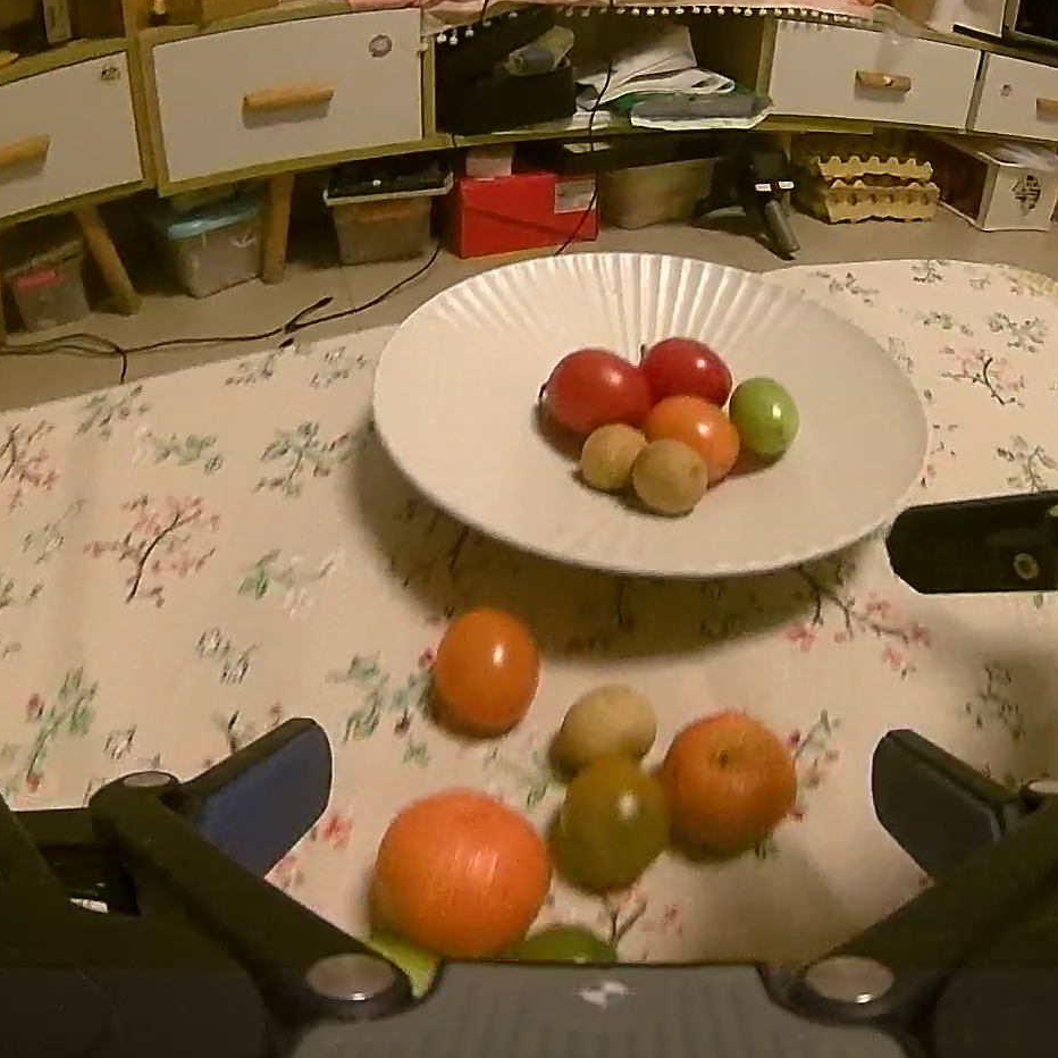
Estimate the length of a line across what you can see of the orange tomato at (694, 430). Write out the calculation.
True size ≈ 3.6 cm
Edges: (657, 404), (736, 460)
Apparent size = √((736 − 657)² + (460 − 404)²) = 97 px
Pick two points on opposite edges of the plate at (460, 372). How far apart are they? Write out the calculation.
True size ≈ 20.1 cm
Edges: (375, 391), (928, 441)
Apparent size = √((928 − 375)² + (441 − 391)²) = 555 px
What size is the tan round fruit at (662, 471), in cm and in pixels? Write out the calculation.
True size ≈ 2.6 cm
Edges: (640, 453), (698, 502)
Apparent size = √((698 − 640)² + (502 − 453)²) = 76 px
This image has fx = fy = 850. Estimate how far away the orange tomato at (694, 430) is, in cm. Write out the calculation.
Depth = focal length × true size ÷ apparent size = 850 × 3.6 ÷ 97 = 31.5 cm
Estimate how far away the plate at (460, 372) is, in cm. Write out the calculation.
Depth = focal length × true size ÷ apparent size = 850 × 20.1 ÷ 555 = 30.8 cm
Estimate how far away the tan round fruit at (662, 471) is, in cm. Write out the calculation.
Depth = focal length × true size ÷ apparent size = 850 × 2.6 ÷ 76 = 29.1 cm
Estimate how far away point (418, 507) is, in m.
0.304
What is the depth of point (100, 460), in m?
0.310
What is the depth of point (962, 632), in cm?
27.5
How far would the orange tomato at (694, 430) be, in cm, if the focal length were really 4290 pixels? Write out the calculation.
Depth = focal length × true size ÷ apparent size = 4290 × 3.6 ÷ 97 = 159.2 cm
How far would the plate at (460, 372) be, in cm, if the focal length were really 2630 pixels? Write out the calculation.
Depth = focal length × true size ÷ apparent size = 2630 × 20.1 ÷ 555 = 95.2 cm
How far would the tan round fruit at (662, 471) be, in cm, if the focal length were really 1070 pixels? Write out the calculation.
Depth = focal length × true size ÷ apparent size = 1070 × 2.6 ÷ 76 = 36.6 cm
